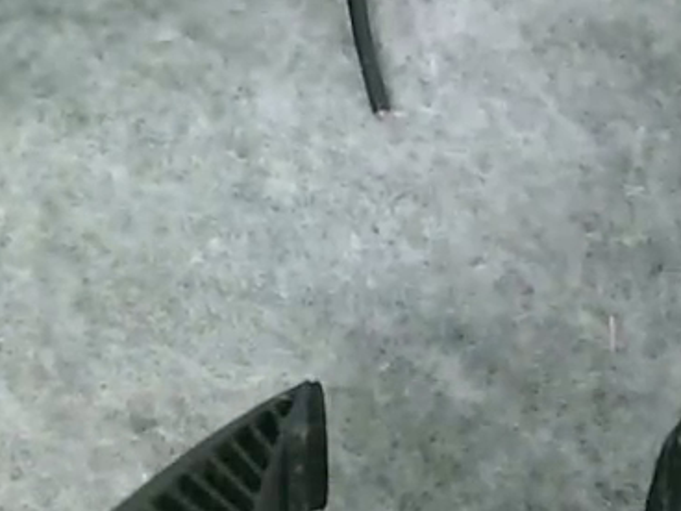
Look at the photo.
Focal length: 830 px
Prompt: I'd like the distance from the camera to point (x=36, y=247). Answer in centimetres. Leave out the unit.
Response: 14.9

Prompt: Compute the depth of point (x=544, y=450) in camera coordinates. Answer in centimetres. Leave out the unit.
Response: 14.7

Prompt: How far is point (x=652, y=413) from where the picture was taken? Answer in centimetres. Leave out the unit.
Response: 14.9

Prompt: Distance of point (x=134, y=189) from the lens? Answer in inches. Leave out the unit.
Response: 6.0

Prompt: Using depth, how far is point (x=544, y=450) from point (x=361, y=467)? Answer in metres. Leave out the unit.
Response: 0.033

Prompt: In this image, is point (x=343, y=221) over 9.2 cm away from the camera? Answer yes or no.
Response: Yes.

